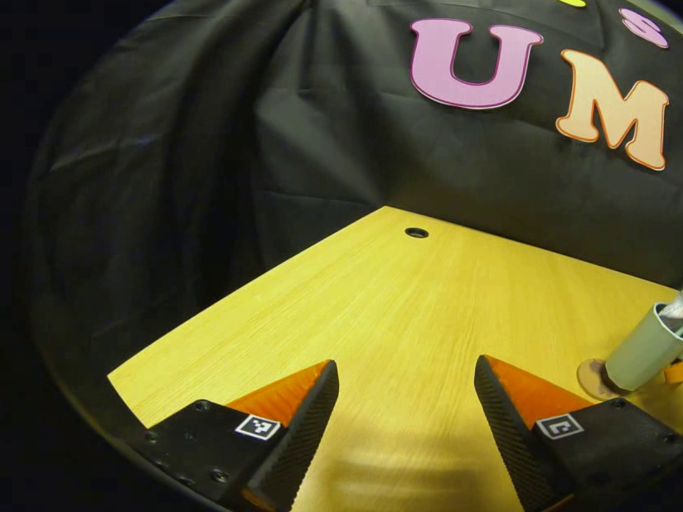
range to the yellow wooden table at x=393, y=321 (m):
0.330
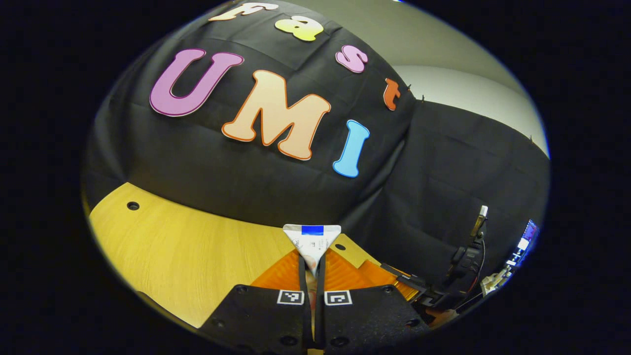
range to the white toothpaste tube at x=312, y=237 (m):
0.126
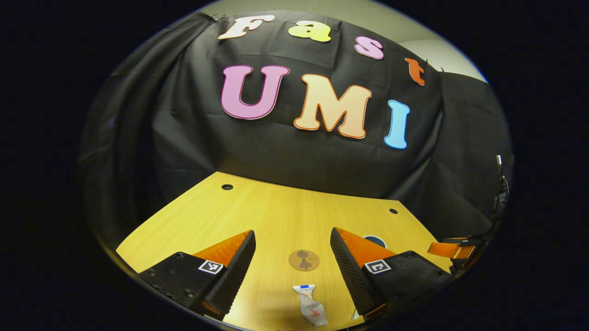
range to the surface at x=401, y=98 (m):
0.543
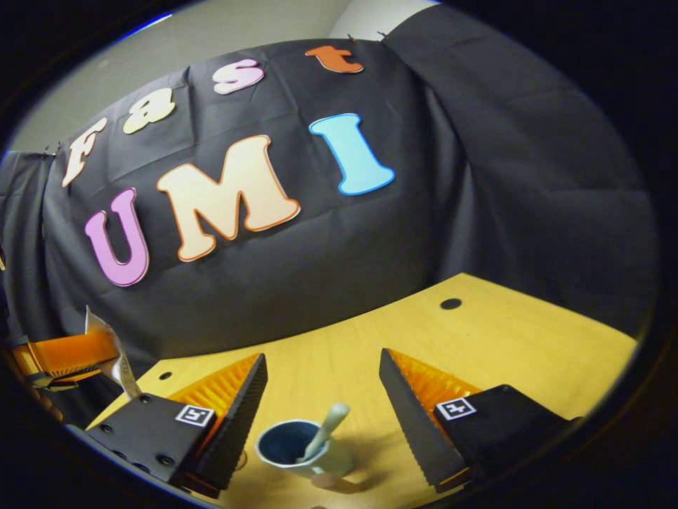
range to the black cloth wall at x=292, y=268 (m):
0.592
